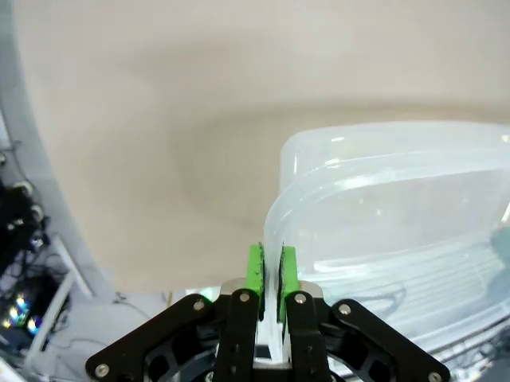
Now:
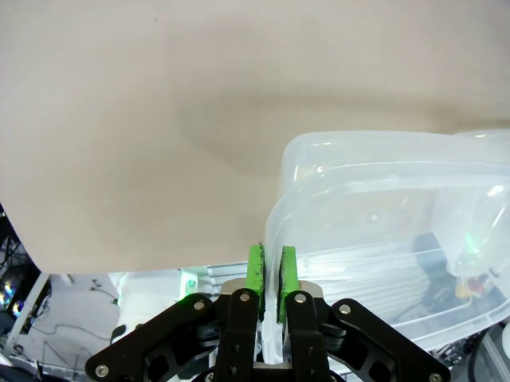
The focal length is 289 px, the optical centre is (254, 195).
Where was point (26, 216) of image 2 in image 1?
[108, 213]
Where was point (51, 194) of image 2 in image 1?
[164, 178]
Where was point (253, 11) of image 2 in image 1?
out of view
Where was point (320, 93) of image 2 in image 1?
[490, 78]
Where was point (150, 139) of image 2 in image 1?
[341, 104]
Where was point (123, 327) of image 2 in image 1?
hidden
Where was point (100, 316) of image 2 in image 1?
[122, 330]
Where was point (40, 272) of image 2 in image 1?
[58, 285]
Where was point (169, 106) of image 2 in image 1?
[371, 66]
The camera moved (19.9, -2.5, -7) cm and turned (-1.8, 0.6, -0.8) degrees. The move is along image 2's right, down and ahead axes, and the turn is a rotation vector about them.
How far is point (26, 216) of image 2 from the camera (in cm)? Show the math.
Same point in image 1: (108, 213)
Lens distortion: too large to triangulate
Depth ≈ 35.5 cm
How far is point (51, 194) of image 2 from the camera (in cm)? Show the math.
Same point in image 1: (164, 178)
Lens distortion: too large to triangulate
Depth ≈ 34.0 cm
